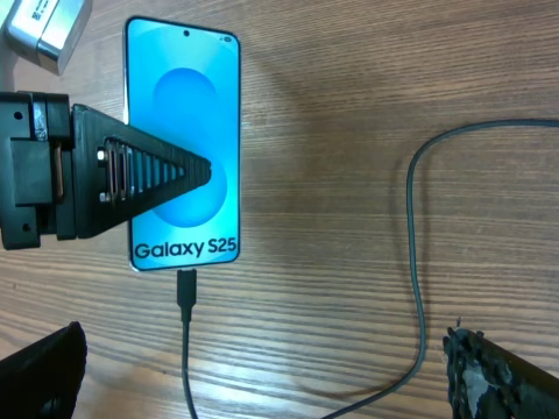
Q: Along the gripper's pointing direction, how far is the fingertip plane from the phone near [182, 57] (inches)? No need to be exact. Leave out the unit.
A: 6
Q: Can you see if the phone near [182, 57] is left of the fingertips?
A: yes
